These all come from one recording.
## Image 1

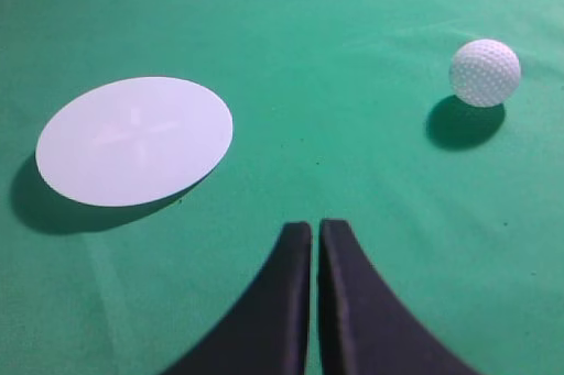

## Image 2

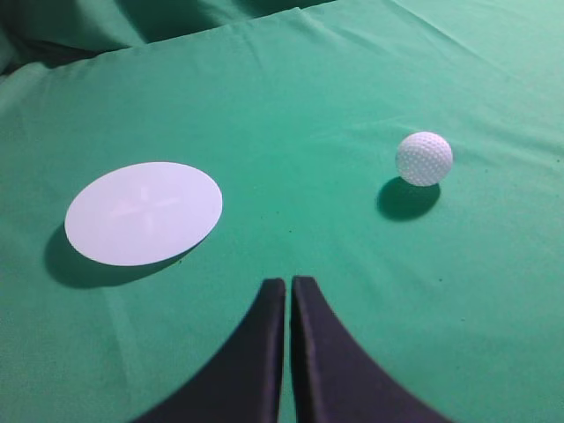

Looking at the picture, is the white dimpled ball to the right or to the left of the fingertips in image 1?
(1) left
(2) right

(2) right

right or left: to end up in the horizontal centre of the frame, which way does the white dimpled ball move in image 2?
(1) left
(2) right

(1) left

